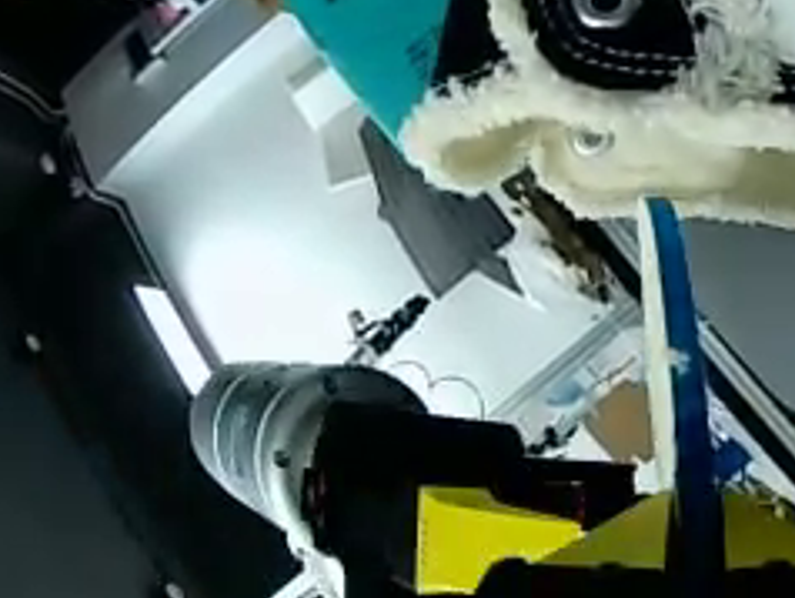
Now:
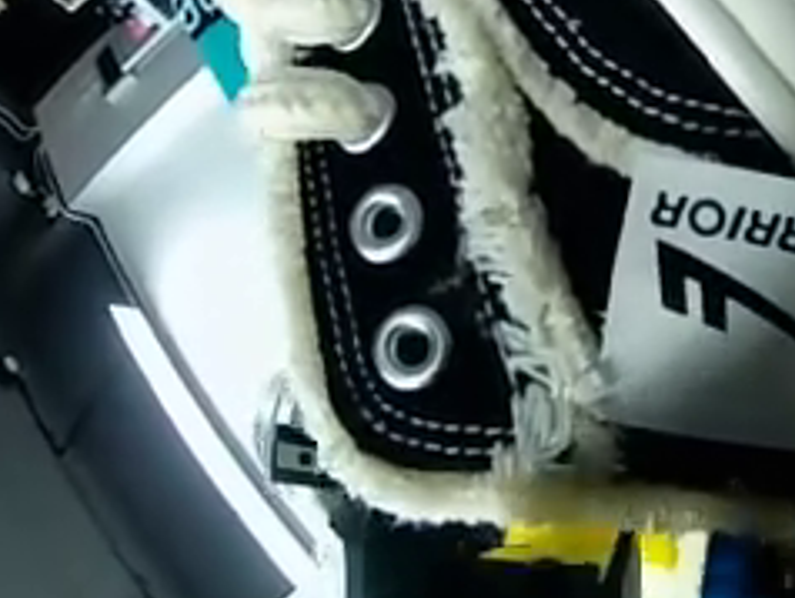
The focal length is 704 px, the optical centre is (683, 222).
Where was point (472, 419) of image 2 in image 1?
[658, 49]
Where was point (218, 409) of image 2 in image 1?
hidden
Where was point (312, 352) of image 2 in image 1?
[515, 7]
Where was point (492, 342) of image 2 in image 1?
out of view
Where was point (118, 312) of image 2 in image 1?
[143, 293]
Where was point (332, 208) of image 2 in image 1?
out of view
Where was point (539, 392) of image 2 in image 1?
[715, 29]
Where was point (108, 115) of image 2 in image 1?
[137, 97]
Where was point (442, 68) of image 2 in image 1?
out of view
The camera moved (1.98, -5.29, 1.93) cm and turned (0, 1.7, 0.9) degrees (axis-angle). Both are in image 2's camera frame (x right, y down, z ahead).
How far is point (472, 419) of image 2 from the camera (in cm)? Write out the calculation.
Match in image 1: (658, 49)
Lens distortion: too large to triangulate
Depth ≈ 8.8 cm
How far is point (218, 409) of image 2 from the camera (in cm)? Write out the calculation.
Match in image 1: hidden, so can't triangulate
Depth ≈ 279.4 cm
